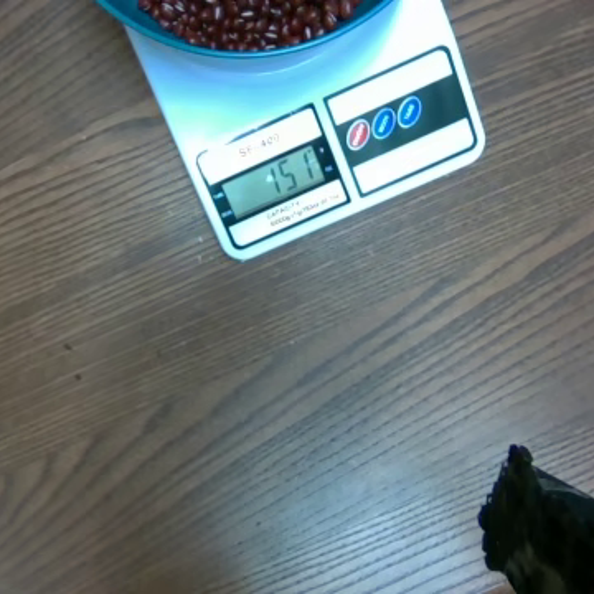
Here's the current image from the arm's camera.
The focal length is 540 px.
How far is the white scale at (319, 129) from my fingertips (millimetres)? ~227 millimetres
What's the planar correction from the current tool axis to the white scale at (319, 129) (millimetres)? right 39 millimetres, up 28 millimetres
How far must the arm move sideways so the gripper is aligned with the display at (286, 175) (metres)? right 0.022 metres
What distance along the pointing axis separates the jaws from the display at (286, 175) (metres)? ~0.218 metres
